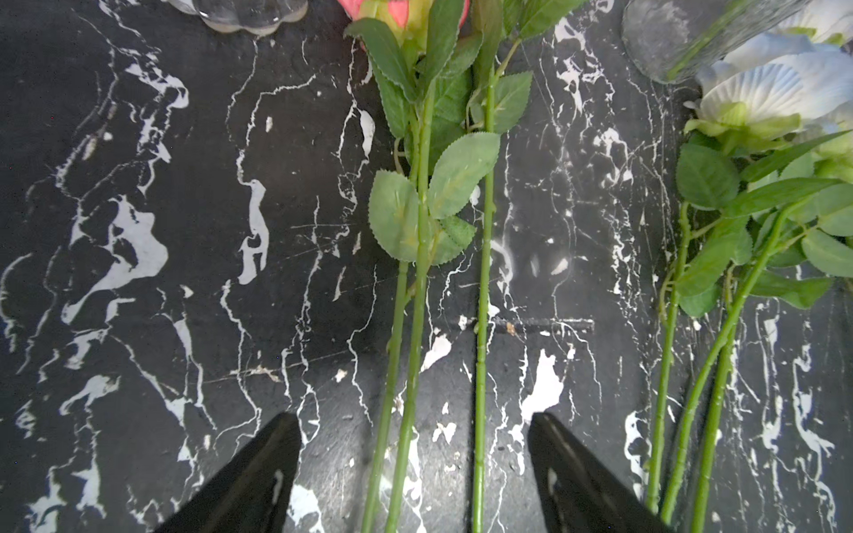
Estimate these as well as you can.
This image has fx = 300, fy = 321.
Query: L/R offset to the stem seen at <424, 243> from the tips in cm?
Result: Approximately 0.4cm to the right.
Query: Please report the distance between the lens and the stem seen at <424, 243>. Report lengths in cm.
Result: Approximately 15.4cm.
